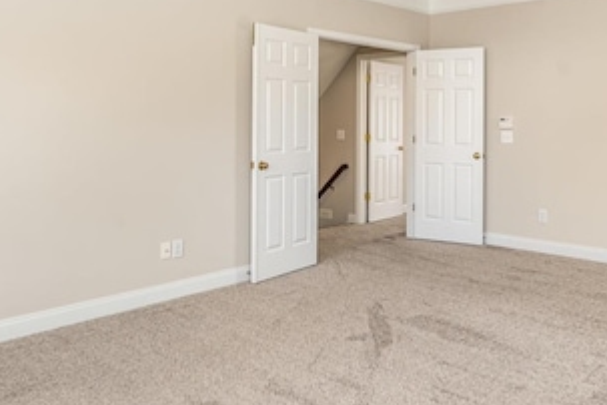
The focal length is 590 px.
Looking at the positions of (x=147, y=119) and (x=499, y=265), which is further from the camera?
(x=499, y=265)

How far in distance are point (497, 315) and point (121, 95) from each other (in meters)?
3.00

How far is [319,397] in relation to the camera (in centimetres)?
299

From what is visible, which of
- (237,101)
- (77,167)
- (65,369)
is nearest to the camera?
(65,369)

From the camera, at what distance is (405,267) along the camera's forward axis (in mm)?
5372

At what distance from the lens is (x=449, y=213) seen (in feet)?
20.8

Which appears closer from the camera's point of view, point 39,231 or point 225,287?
point 39,231

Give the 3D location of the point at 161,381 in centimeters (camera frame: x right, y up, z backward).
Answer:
(-69, -88, -326)

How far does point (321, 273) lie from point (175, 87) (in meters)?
2.00

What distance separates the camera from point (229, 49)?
4.74 meters

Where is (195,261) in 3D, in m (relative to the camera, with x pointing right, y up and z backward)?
(-0.80, -0.42, -4.77)

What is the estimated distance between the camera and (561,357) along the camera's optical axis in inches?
130

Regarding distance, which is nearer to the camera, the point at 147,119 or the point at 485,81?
the point at 147,119

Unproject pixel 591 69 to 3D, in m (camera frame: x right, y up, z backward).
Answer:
(2.74, 1.26, -5.17)

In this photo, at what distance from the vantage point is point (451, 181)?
629 cm

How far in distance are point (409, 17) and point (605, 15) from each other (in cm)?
208

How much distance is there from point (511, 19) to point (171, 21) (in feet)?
11.3

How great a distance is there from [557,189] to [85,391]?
14.4 feet

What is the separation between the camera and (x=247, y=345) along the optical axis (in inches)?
145

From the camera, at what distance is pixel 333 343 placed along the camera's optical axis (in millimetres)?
3663

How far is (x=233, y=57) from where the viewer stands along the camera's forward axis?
15.6 feet

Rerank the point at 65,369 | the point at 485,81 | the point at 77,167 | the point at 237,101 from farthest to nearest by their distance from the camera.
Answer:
1. the point at 485,81
2. the point at 237,101
3. the point at 77,167
4. the point at 65,369

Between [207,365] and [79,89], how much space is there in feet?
6.47
